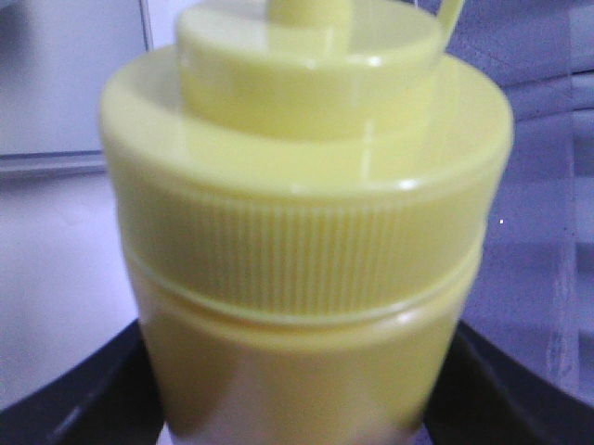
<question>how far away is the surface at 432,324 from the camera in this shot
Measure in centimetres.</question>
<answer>7.1</answer>
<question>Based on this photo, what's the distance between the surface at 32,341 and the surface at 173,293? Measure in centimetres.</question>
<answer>17.5</answer>
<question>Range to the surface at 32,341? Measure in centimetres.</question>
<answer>20.2</answer>
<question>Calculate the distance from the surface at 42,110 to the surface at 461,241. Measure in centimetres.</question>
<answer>16.4</answer>
